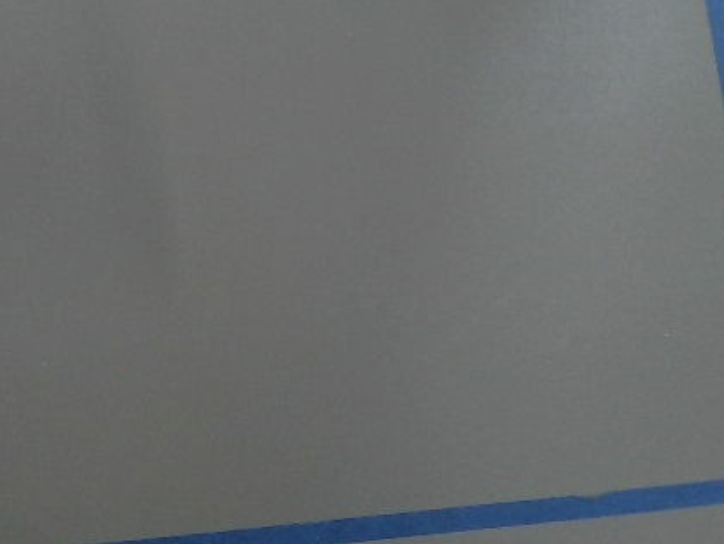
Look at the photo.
depth to the spot at pixel (264,97):
14 inches.
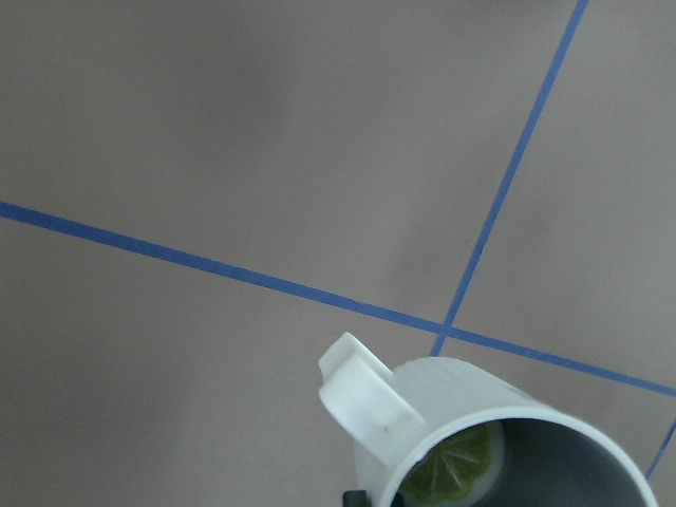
depth to the spot at pixel (165,154):
13 inches.
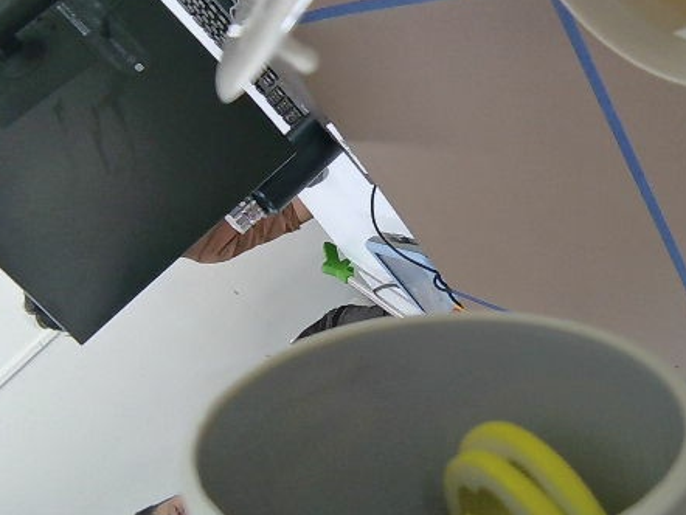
depth to the spot at pixel (475,176):
25 inches.
